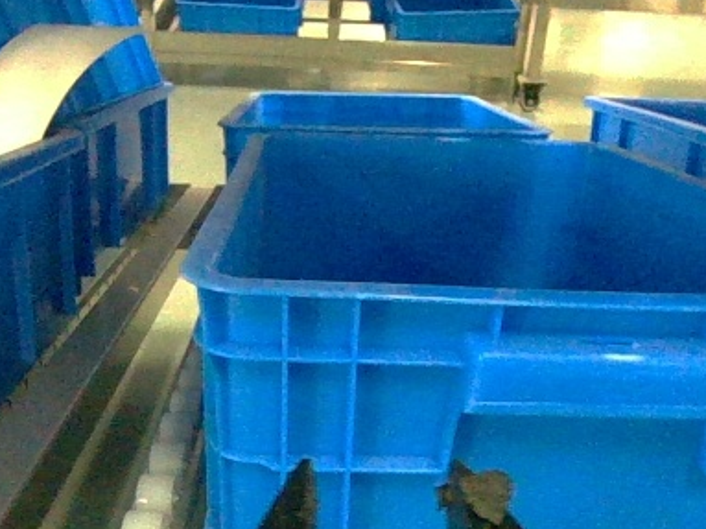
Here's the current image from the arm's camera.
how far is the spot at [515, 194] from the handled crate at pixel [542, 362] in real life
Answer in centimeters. 44.5 centimeters.
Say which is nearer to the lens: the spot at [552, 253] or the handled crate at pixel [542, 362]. The handled crate at pixel [542, 362].
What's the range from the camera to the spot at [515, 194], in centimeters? 69.5 centimeters.
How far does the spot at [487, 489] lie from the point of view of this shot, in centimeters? 8.6 centimeters.
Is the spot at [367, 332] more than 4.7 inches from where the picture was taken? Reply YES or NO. YES.
